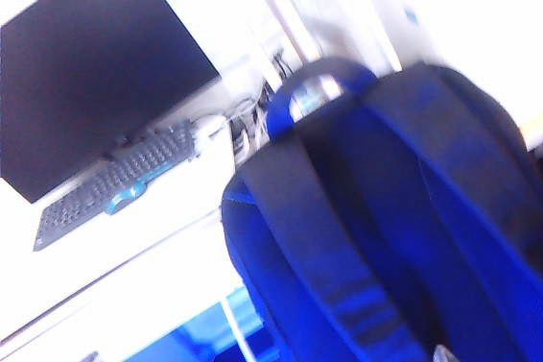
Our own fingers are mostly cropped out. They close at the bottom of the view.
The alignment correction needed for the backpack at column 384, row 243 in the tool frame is 7.1 centimeters to the right and 18.1 centimeters down.
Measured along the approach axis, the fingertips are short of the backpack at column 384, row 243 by 26.0 centimeters.
